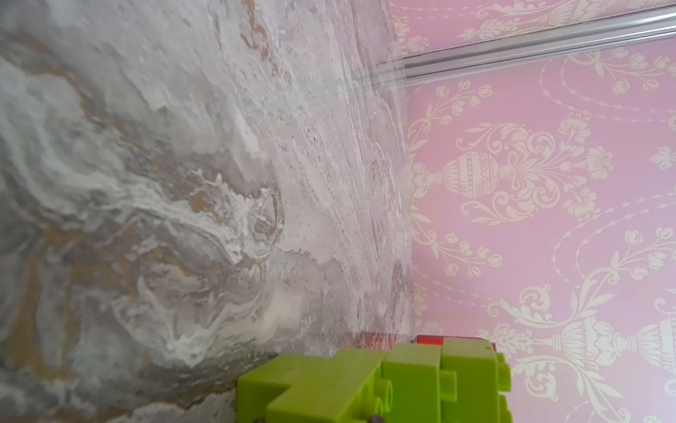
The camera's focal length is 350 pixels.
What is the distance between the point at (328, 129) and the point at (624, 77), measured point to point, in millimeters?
663 millimeters
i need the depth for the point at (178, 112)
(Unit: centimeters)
9.2 centimeters
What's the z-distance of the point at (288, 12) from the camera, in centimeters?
16.6 centimeters
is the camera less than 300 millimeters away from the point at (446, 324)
No
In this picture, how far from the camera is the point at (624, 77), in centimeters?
63.3 centimeters
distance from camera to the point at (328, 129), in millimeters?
213 millimeters
